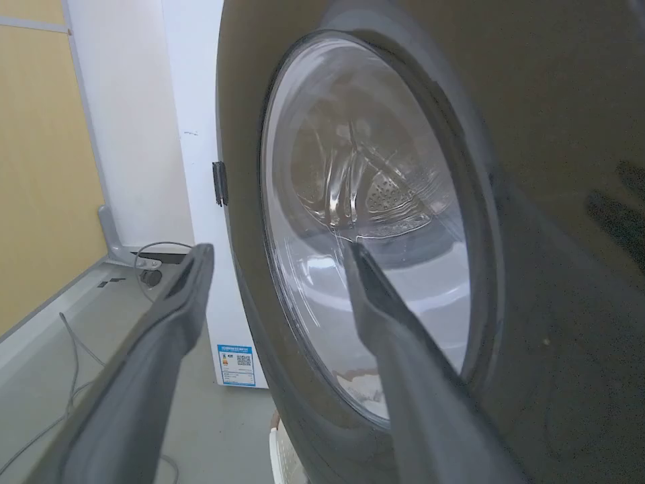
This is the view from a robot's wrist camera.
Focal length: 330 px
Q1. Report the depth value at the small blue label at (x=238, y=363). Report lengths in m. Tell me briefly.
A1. Maybe 0.644 metres.

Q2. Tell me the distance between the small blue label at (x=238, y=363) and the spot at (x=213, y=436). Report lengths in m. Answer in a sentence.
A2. They're about 0.141 metres apart.

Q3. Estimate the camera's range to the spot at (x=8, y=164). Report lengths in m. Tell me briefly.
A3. 0.693 metres, roughly.

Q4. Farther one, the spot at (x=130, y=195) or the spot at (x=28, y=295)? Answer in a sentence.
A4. It would be the spot at (x=130, y=195).

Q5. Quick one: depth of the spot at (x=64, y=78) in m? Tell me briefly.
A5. Close to 0.833 metres.

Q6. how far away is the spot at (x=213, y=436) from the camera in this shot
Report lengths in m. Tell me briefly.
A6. Maybe 0.611 metres.

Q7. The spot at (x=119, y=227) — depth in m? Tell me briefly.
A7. Roughly 1.115 metres from the viewpoint.

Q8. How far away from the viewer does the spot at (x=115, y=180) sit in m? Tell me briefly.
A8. Depth: 1.036 metres.

